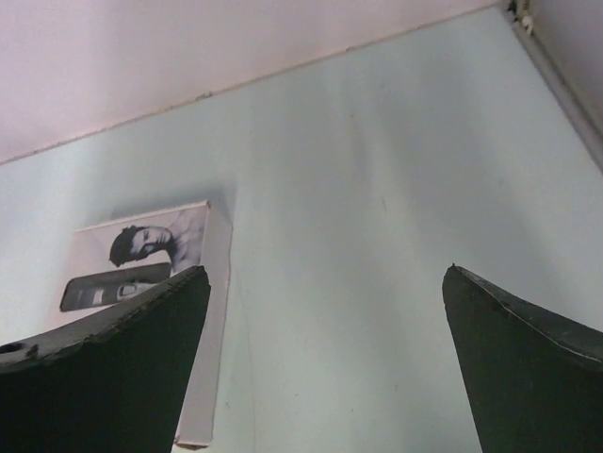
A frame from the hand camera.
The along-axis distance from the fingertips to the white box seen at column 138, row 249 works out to 21 centimetres.
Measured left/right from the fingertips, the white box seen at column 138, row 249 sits 23 centimetres to the left.
